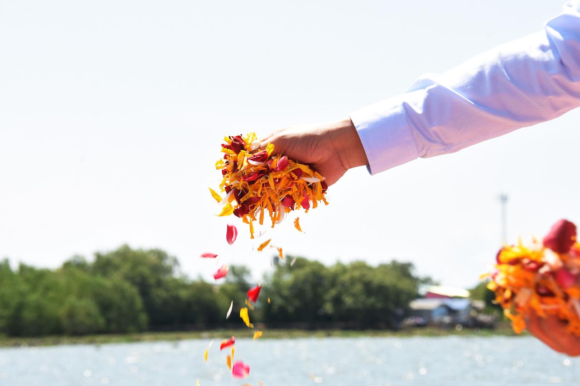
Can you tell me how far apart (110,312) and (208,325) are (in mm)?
11896

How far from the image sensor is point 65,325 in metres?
64.8

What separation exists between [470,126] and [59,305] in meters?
66.2

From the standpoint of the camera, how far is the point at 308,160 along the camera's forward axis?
7.12ft

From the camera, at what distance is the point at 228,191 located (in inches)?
91.3

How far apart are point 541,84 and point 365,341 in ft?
235

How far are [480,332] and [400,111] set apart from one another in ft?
264

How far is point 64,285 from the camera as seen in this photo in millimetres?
66875

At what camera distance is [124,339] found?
66625 mm

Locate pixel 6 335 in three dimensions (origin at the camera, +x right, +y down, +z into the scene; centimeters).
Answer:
(-2286, 1153, 6238)

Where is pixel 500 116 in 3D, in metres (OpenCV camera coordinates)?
(0.54, -0.20, 1.99)

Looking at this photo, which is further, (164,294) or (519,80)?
(164,294)

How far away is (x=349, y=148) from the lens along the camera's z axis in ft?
7.06

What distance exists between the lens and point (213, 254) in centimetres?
255

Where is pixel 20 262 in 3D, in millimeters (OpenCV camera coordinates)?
(-24260, 6284, 69750)

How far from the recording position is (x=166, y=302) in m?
75.9

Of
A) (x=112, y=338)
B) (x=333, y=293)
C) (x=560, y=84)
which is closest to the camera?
(x=560, y=84)

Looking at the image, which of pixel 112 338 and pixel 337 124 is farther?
pixel 112 338

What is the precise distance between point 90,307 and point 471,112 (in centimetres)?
6532

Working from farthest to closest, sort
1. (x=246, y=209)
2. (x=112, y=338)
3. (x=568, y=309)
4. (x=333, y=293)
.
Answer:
(x=333, y=293), (x=112, y=338), (x=246, y=209), (x=568, y=309)

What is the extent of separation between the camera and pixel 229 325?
7906 centimetres

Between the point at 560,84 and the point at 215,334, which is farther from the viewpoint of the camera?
the point at 215,334

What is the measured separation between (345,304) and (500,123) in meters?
77.9
